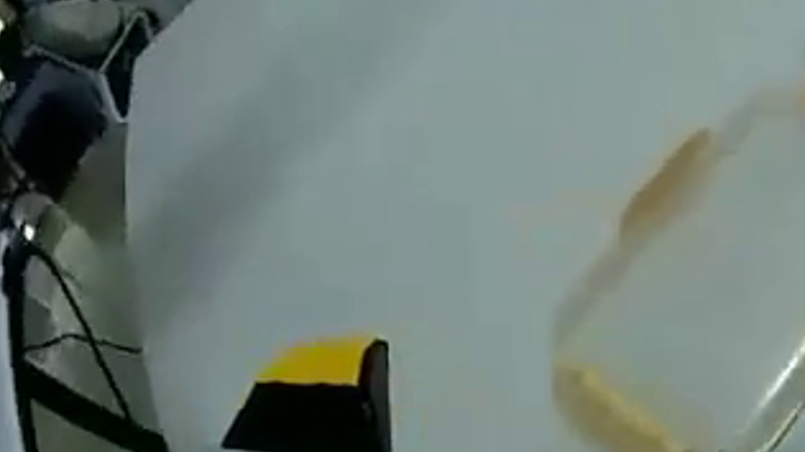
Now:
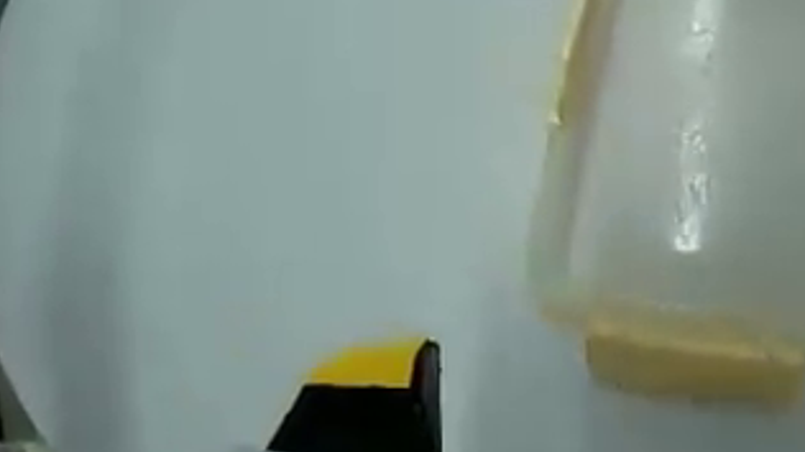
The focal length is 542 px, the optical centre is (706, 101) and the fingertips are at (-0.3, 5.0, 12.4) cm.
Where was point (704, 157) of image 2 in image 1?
[689, 304]
